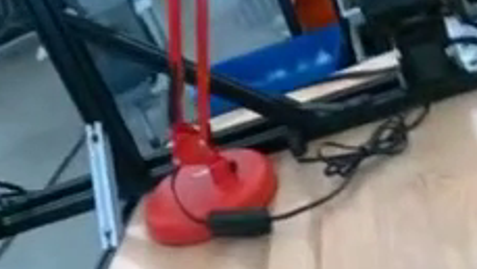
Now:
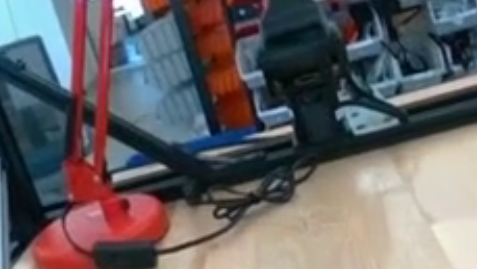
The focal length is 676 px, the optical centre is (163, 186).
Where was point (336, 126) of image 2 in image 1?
[447, 64]
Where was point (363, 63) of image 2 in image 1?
out of view
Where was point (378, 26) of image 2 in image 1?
out of view
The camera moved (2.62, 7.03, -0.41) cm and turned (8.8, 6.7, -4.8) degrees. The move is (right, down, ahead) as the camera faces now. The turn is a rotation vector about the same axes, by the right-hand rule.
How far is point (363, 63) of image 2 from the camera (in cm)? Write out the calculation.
Match in image 1: out of view, so can't triangulate
Estimated depth ≈ 232.2 cm
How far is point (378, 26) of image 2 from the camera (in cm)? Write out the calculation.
Match in image 1: out of view, so can't triangulate
Estimated depth ≈ 226.8 cm
